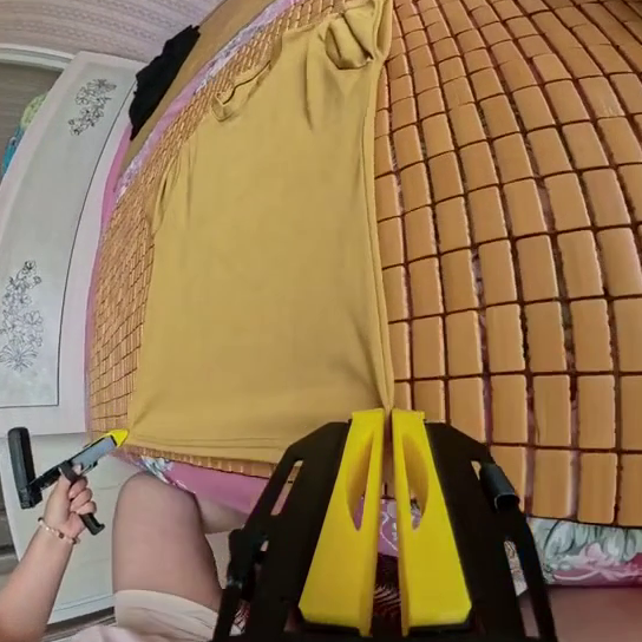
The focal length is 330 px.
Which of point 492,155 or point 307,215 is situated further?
point 307,215

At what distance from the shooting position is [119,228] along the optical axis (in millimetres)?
876

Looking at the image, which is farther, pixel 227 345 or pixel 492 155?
pixel 227 345

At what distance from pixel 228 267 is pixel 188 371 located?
121mm

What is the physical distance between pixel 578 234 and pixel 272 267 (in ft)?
0.737

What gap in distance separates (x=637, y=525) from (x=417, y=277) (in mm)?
181

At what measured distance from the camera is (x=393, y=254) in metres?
0.211

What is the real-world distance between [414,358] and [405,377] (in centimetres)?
1.3

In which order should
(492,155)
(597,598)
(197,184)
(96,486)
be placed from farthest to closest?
(96,486) > (197,184) > (492,155) > (597,598)

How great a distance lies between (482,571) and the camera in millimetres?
48

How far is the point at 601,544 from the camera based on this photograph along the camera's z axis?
0.302ft

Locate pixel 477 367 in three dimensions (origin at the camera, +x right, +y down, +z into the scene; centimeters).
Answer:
(8.1, 2.2, 15.9)

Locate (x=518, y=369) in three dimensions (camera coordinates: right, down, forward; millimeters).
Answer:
(97, 20, 143)

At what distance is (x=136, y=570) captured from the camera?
346 mm

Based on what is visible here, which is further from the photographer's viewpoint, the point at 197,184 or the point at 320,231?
the point at 197,184

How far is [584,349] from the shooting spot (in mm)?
123

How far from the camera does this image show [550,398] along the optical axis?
0.129m

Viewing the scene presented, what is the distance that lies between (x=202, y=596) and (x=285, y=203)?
479 mm

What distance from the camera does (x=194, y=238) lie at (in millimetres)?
412

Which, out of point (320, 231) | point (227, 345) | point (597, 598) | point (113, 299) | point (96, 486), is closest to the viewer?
point (597, 598)

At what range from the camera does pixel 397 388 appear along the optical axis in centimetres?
19.1

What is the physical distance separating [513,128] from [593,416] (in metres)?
0.173

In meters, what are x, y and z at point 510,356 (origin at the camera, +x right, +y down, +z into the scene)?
(0.094, 0.014, 0.148)
